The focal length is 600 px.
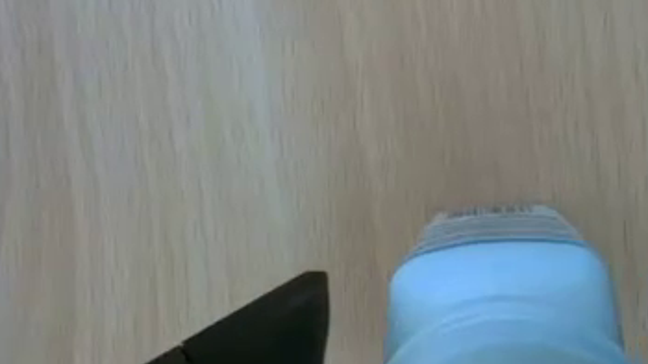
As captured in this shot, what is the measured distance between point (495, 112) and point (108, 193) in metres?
0.107

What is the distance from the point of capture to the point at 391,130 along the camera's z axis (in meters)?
0.155

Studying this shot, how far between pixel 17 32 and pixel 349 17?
90 mm

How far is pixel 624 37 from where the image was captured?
13.9 centimetres

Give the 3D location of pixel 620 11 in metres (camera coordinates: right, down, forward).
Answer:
(0.073, -0.042, 0.139)

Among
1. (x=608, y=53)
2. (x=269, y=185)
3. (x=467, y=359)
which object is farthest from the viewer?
(x=269, y=185)

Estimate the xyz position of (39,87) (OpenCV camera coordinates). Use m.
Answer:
(-0.075, -0.025, 0.178)

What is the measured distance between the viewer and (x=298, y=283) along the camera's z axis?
0.333 ft

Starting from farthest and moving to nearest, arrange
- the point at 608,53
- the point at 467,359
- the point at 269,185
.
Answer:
the point at 269,185, the point at 608,53, the point at 467,359

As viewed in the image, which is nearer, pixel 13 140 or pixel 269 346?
pixel 269 346

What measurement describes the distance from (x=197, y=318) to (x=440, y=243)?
0.091 m

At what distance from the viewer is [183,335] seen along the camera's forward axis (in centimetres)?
17.4

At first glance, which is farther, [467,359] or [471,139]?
[471,139]

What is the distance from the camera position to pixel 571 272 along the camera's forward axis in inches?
3.41

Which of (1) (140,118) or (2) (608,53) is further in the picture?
(1) (140,118)

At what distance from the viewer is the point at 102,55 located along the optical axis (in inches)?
6.82

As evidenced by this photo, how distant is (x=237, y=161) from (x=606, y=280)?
10.4 centimetres

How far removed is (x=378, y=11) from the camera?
154 millimetres

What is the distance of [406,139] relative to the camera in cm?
15.4

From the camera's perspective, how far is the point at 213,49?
16.5 centimetres

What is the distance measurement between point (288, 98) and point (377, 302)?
0.059m

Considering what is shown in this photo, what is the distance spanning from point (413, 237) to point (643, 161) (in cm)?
6.2

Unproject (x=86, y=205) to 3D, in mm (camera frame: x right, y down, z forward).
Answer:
(-64, 7, 178)
